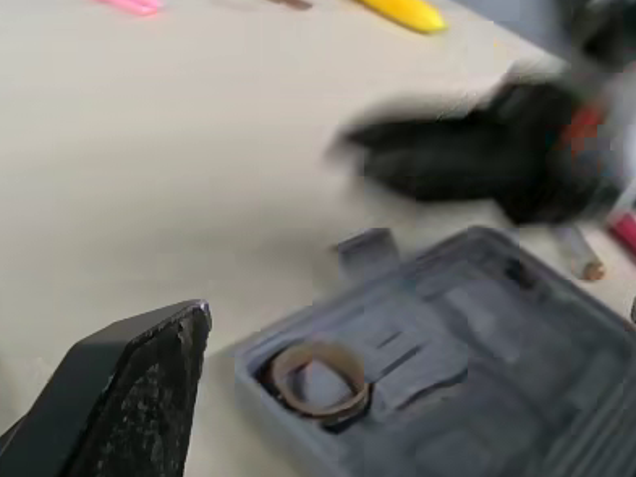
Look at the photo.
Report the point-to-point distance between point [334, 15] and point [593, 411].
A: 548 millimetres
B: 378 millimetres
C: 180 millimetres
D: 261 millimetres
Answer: A
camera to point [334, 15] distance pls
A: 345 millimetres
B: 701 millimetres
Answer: B
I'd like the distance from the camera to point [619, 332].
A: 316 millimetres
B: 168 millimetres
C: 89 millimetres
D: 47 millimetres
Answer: A
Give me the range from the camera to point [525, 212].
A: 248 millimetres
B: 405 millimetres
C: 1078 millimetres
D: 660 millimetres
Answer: A
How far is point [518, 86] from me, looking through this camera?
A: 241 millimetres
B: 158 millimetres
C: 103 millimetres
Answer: A
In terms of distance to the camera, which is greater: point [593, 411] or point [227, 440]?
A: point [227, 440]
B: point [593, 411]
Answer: B
